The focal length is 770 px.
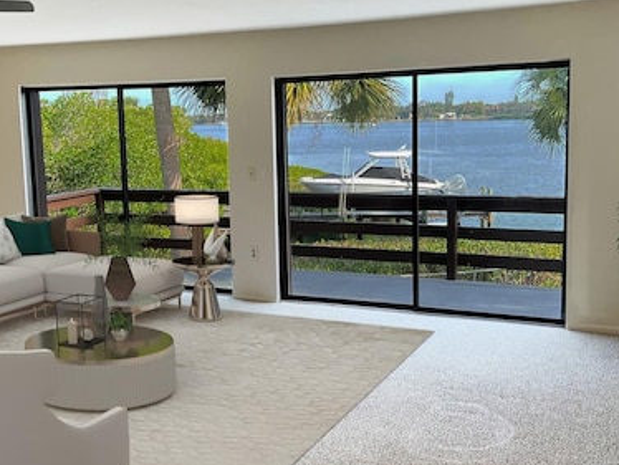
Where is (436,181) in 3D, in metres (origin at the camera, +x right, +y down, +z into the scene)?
(1.10, -0.45, 6.79)

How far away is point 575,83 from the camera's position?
598 cm

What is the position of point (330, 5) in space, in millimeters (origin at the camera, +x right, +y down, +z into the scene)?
(147, -1636, 5562)

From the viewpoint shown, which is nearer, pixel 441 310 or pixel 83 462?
pixel 83 462

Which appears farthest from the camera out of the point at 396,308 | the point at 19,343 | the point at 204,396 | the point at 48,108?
the point at 48,108

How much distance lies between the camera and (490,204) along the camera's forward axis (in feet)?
21.7

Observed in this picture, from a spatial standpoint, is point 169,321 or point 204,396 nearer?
point 204,396

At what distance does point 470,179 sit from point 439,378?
2.15 meters

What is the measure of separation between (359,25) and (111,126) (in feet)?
9.77

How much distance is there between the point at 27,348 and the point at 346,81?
3.75 m

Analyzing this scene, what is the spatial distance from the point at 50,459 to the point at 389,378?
271 centimetres

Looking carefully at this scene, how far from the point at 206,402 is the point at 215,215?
237cm

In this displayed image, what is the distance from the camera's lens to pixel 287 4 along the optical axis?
5.43 metres

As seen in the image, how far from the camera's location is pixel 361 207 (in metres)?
7.12

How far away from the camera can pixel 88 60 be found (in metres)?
7.76

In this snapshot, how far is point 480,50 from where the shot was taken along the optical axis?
625 centimetres

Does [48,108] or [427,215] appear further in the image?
[48,108]

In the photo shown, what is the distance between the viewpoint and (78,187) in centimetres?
839

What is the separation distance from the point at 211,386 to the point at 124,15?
2844mm

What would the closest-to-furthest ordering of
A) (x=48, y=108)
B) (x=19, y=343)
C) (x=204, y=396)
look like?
(x=204, y=396) < (x=19, y=343) < (x=48, y=108)

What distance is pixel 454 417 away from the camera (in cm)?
447

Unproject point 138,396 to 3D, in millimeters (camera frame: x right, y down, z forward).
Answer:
(-1027, 981, 4591)

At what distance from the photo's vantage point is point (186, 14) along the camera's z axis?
5774 millimetres
